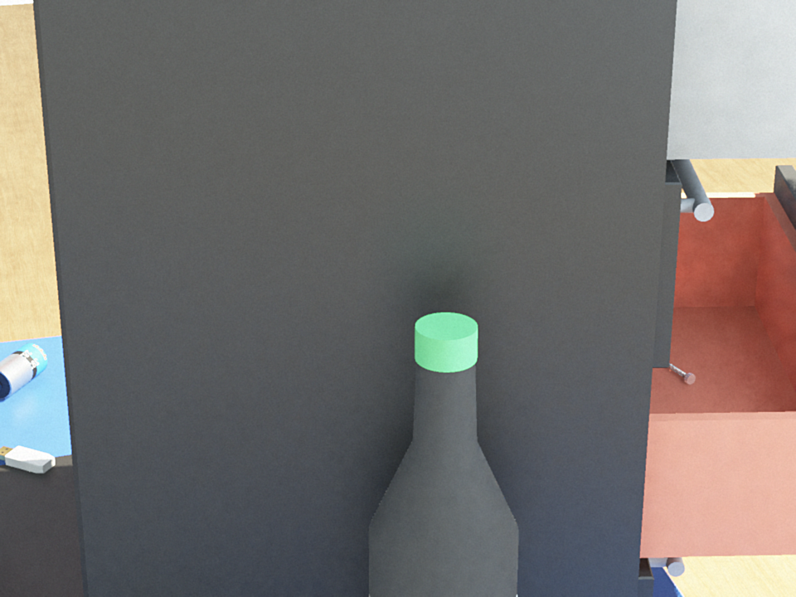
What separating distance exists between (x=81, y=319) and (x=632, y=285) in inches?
10.89

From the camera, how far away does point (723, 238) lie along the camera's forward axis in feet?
4.210

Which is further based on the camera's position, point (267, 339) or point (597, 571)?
point (597, 571)

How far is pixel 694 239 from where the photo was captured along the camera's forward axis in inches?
50.50

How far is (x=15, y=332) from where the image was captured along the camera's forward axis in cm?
356.1

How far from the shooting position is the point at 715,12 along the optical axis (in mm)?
891

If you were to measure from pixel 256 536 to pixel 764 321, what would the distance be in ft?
1.474

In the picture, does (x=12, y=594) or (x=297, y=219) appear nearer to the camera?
(x=297, y=219)

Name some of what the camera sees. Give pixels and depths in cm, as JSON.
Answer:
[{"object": "bolt", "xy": [687, 376], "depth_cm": 119.7}]

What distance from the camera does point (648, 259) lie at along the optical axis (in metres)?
0.928

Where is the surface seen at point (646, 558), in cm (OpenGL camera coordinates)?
(14.0, -14.6, -104.5)

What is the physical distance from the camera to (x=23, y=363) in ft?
4.792

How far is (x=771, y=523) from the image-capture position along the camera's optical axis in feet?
3.337

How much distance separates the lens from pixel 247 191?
2.969ft

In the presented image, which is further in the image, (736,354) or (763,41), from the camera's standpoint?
(736,354)

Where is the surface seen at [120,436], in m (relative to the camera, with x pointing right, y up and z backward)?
(-0.143, -0.071, -0.961)

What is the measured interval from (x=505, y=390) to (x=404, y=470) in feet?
0.247

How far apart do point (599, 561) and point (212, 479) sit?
214mm
